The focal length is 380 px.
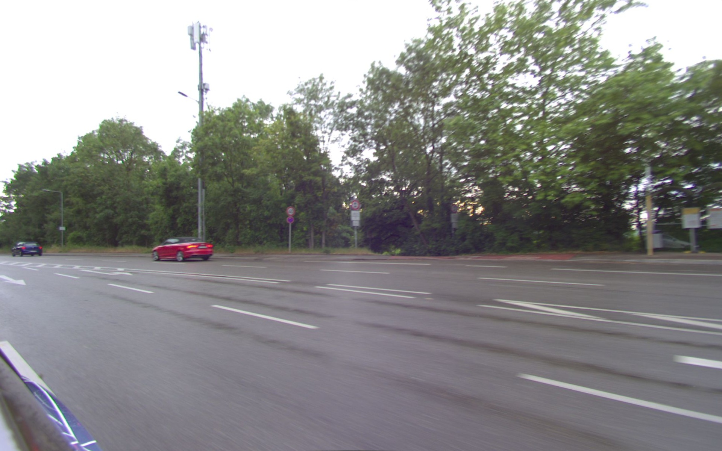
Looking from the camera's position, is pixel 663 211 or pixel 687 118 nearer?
pixel 687 118

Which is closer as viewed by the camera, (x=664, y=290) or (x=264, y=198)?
(x=664, y=290)

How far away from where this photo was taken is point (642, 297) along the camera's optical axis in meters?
7.15

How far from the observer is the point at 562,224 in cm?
1938

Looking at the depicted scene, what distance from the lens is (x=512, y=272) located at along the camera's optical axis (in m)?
12.0

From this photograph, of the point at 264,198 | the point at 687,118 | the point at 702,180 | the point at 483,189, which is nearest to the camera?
the point at 687,118

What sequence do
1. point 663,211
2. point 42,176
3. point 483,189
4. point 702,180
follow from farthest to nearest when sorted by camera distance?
point 42,176
point 483,189
point 663,211
point 702,180

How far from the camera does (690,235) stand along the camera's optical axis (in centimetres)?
1670

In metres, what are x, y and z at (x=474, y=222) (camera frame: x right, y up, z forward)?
(7.15, 0.09, 22.63)

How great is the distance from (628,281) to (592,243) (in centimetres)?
988

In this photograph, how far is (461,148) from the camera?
63.3ft

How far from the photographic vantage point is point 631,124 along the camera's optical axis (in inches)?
572

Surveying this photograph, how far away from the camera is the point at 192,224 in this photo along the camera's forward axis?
31.7 meters

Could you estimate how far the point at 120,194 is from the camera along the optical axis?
1465 inches

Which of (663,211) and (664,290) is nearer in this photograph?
(664,290)

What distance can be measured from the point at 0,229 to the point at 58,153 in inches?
788

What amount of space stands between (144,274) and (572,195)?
1804cm

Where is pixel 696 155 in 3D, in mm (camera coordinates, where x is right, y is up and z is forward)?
(14691, 2897, 16146)

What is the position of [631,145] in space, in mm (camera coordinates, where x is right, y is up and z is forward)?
(11345, 3136, 15404)

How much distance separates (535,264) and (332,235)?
1390 centimetres

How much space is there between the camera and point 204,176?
2575 cm

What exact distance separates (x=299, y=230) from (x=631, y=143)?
19015 mm

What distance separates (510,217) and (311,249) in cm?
1239
